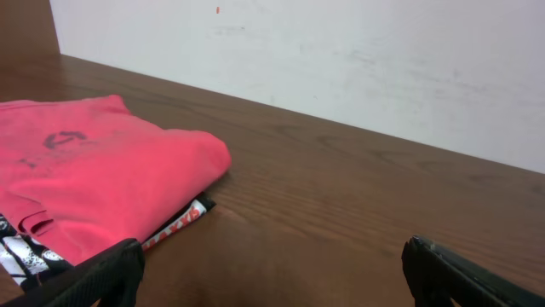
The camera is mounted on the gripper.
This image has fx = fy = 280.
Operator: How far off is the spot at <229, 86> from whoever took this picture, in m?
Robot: 0.605 m.
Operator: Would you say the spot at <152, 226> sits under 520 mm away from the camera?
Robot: Yes.
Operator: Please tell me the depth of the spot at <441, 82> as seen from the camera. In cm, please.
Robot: 54.0 cm.
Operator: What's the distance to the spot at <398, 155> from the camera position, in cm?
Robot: 54.4 cm.
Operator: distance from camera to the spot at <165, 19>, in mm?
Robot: 554 mm.
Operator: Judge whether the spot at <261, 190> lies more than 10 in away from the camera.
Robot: Yes.
